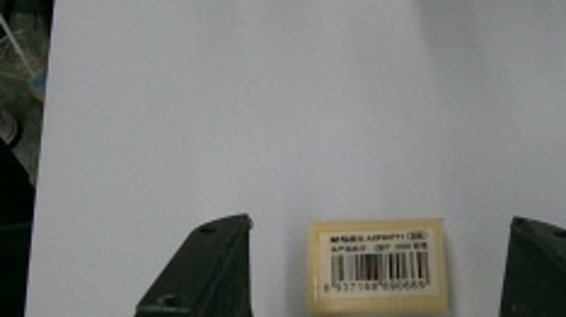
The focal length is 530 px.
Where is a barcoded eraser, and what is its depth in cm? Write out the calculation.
Position in the image: (378, 267)
Edges: (307, 271), (445, 268)
Span in pixels = sqrt((445 - 307)**2 + (271 - 268)**2) = 138 px
Real span ~ 3.2 cm
Distance from the camera = focal length * real span / span in pixels = 530 * 3.2 / 138 = 12.3 cm
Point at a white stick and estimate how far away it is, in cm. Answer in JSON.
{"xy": [10, 35], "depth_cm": 101.2}
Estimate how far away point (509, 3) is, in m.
0.165
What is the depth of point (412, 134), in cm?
15.0
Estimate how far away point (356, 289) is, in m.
0.122
